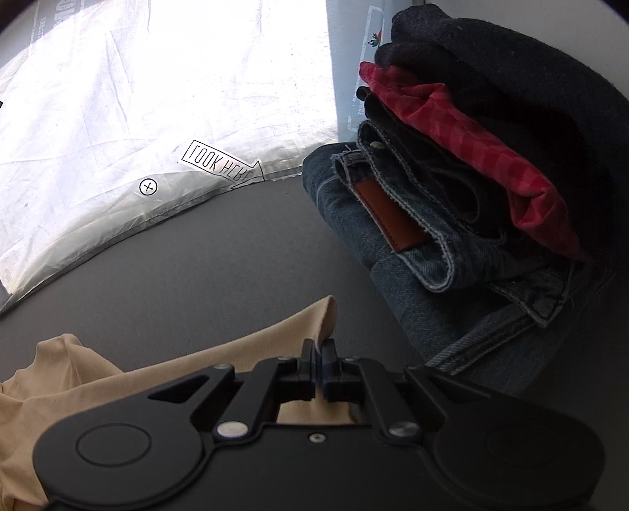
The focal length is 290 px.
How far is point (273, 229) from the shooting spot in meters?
0.346

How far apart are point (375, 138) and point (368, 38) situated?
0.991ft

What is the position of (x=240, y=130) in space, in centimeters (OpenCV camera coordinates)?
(-12.5, -22.0, 40.0)

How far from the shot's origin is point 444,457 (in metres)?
0.044

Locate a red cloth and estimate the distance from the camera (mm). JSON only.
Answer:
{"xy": [471, 145], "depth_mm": 118}

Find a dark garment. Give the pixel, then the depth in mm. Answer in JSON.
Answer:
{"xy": [511, 66], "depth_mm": 96}

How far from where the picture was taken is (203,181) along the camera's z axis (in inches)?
16.49

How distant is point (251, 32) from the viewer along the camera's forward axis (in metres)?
0.296

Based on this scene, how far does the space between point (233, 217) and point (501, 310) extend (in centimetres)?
33.9

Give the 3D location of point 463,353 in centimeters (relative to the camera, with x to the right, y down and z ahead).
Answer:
(7.0, 4.0, 12.9)

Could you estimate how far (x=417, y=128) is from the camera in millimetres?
147

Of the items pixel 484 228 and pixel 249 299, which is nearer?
pixel 484 228

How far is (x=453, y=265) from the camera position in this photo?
12.8 centimetres

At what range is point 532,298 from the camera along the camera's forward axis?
0.131 m

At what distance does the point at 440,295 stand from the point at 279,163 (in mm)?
374

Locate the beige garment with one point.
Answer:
[251,337]

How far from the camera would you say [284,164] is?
44.3 centimetres

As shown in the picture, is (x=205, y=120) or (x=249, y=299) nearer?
(x=249, y=299)

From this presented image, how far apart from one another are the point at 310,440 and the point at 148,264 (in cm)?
36.0

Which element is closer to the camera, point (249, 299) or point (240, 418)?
point (240, 418)
